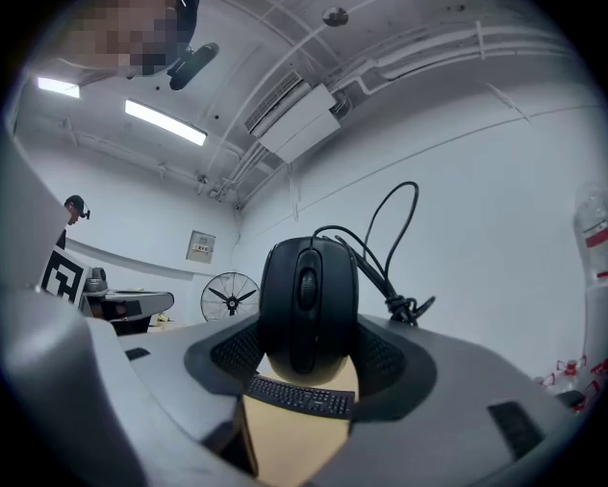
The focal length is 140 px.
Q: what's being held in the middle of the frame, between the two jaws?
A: a black computer mouse
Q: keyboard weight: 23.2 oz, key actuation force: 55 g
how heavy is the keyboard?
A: The keyboard weighs 23.2 oz.
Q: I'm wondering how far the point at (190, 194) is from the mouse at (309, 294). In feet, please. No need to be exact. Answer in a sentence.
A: It's about 10 feet.
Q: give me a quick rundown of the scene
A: A gripper is holding a black wired mouse above a light-coloured surface with a black keyboard on it. Behind it is a white-walled room with a fan, exposed ceiling pipes and strip lights. A person wearing a dark cap is at the left, and clear bottles with red parts are at the right edge.
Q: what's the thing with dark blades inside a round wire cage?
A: a fan
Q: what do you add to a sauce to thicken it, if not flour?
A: cornstarch slurry
